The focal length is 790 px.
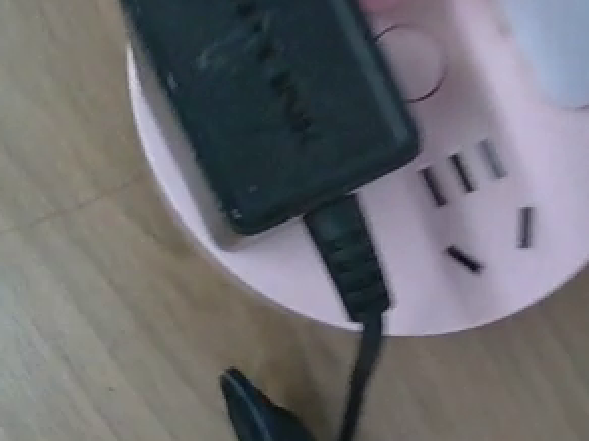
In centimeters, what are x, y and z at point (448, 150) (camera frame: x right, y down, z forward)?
(2.8, -1.3, 14.5)

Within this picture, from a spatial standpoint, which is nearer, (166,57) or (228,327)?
(166,57)

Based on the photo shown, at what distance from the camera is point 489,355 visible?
0.193 m

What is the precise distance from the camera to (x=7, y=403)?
0.180 meters

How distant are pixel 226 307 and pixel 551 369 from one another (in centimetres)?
8.3

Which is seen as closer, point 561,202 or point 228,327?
point 561,202

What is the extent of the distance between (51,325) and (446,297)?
0.299 feet

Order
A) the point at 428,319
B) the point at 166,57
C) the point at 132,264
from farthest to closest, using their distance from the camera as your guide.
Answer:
1. the point at 132,264
2. the point at 428,319
3. the point at 166,57

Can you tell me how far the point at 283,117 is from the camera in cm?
9.2

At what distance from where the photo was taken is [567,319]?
0.637ft

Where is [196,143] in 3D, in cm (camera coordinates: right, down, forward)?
(-1.1, -0.9, 9.2)

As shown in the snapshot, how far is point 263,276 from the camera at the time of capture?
141mm

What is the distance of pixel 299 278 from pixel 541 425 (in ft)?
0.308

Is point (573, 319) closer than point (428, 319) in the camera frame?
No

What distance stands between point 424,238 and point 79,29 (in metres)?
0.087

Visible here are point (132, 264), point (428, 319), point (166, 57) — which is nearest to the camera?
point (166, 57)

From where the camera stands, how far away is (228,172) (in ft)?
0.302

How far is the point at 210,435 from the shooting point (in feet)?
0.614

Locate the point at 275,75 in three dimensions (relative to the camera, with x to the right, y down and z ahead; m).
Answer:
(-0.002, -0.017, 0.092)

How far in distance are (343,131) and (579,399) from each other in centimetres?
13.7

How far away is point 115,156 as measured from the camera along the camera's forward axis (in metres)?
0.176

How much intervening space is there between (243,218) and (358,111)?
0.018 metres

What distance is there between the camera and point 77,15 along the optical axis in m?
0.171
